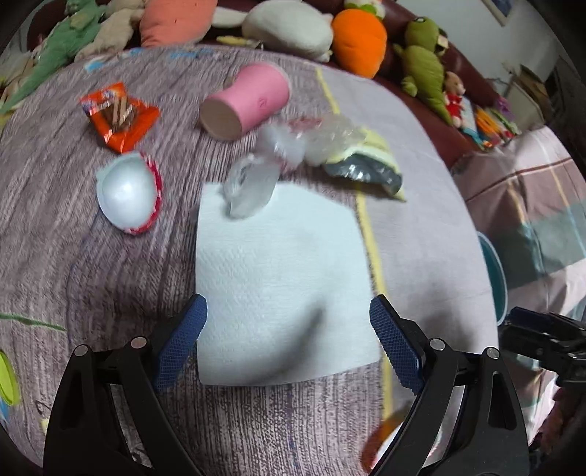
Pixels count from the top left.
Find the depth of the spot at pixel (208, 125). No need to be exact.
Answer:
19 cm
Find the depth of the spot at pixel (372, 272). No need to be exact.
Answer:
19 cm
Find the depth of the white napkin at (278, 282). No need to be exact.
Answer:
13 cm
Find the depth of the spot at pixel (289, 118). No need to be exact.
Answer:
25 cm
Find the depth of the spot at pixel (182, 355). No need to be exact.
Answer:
8 cm
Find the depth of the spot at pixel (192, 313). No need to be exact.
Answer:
9 cm
